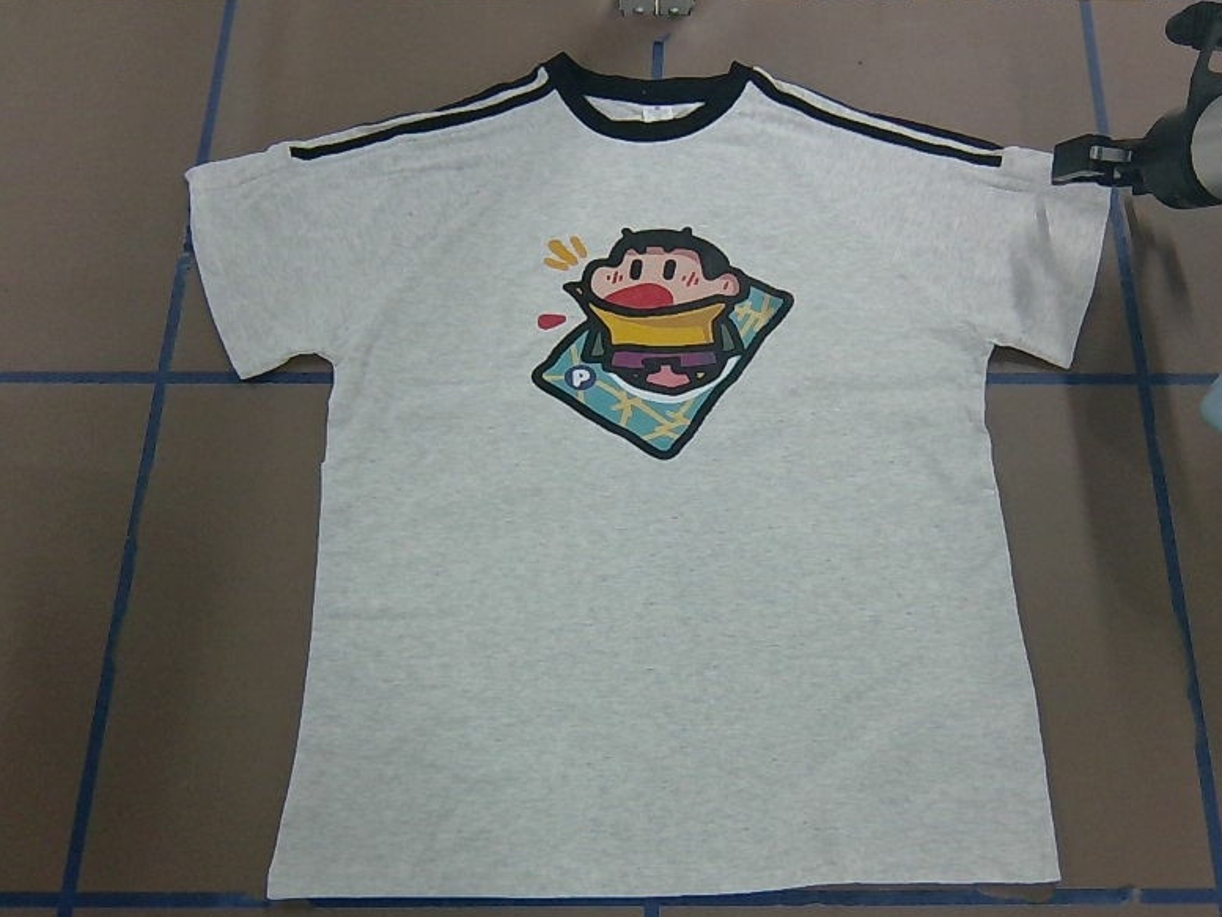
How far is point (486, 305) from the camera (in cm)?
91.6
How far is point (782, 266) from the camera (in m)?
0.934
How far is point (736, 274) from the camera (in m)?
0.931
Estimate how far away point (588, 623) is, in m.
0.824
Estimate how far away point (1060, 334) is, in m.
0.913
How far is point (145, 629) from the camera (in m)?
0.820
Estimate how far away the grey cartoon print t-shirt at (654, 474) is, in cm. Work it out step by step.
Edges: (316, 483), (993, 465)
Physical size ~ 53.0 cm
Apparent size = sqrt((993 - 316)**2 + (483 - 465)**2) = 677 px
Focal length ~ 1100 px
Depth = focal length * physical size / apparent size = 1100 * 53.0 / 677 = 86.1 cm
